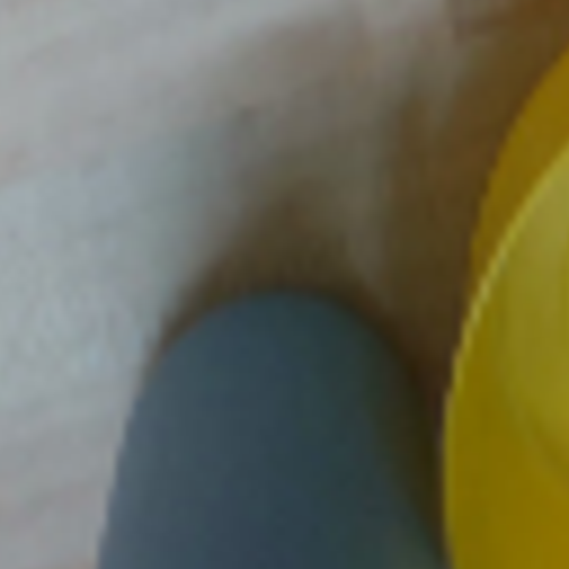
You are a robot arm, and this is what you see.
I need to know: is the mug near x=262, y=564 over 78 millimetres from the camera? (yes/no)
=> yes
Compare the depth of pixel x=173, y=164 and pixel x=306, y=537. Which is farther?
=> pixel x=173, y=164
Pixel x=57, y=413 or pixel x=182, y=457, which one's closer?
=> pixel x=182, y=457
